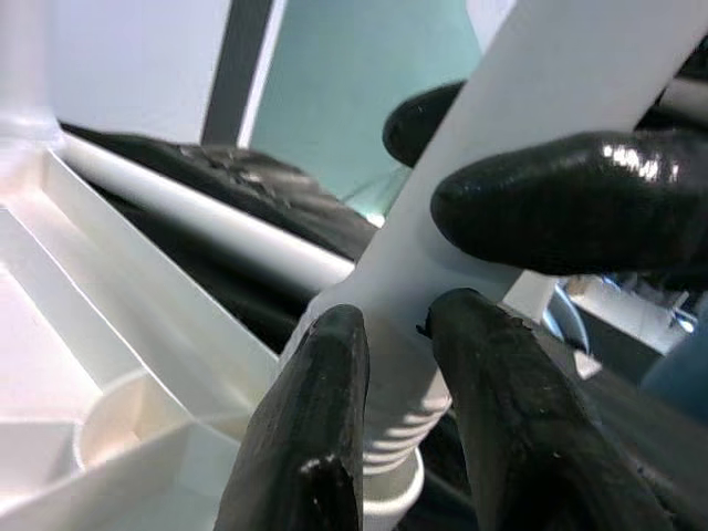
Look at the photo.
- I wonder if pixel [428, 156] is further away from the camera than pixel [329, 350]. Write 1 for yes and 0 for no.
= 1
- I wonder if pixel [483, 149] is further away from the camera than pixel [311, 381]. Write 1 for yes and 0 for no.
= 1
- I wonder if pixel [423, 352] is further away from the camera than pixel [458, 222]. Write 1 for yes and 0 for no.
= 1
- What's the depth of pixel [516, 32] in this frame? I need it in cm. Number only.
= 8.7
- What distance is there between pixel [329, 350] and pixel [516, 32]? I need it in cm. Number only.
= 7.0
